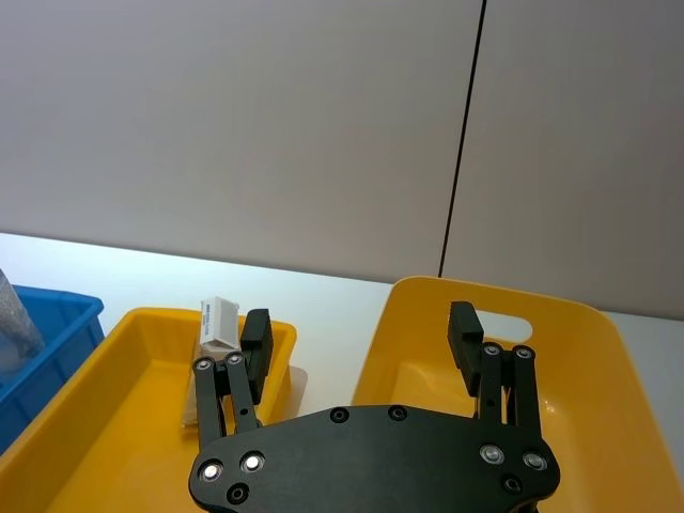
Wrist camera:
### What's the z-distance of the surface at (10, 263) from the camera?
Options: 60.9cm | 13.0cm | 28.1cm
60.9cm

### How far apart are the surface at (15, 305) and the surface at (129, 450) in real space, point to point?
Options: 17.5cm | 11.3cm
17.5cm

### Check which of the surface at (337, 381) and the surface at (87, 478) is farther from the camera.
Options: the surface at (337, 381) | the surface at (87, 478)
the surface at (337, 381)

### Find the real distance, not the image one, between the surface at (37, 352) and the surface at (87, 478).
Options: 10.0cm | 4.9cm | 14.3cm | 7.0cm
14.3cm

### For the surface at (129, 450) and the surface at (18, 460), whose distance to the camera is larger?
Options: the surface at (129, 450) | the surface at (18, 460)
the surface at (129, 450)

### Give me the range from the camera to the surface at (15, 305).
Options: 39.2cm | 83.6cm
39.2cm

### i need the depth for the surface at (37, 352)
Options: 89.2cm | 41.8cm | 19.6cm | 190.5cm
41.8cm

### what's the real distance the surface at (337, 381) to the surface at (18, 460)
Options: 27.8cm | 40.0cm
27.8cm

